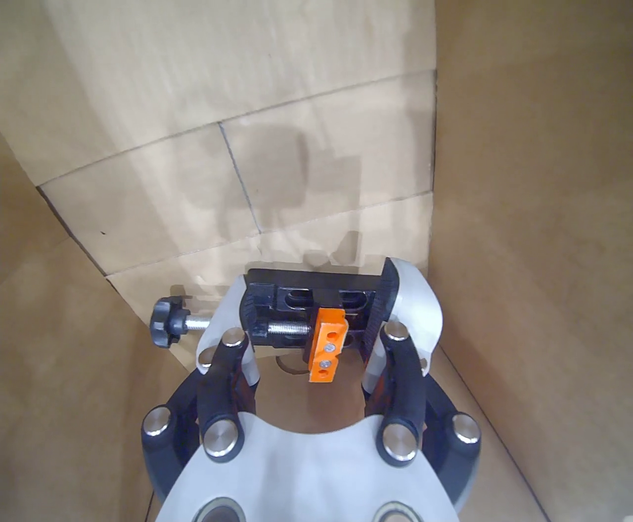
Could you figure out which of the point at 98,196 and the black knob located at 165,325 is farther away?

black knob located at 165,325

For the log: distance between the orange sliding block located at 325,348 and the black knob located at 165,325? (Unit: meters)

0.105

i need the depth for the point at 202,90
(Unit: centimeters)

11.0

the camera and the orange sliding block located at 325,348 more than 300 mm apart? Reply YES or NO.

NO

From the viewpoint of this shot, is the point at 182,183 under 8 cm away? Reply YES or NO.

NO

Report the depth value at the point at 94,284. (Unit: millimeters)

152

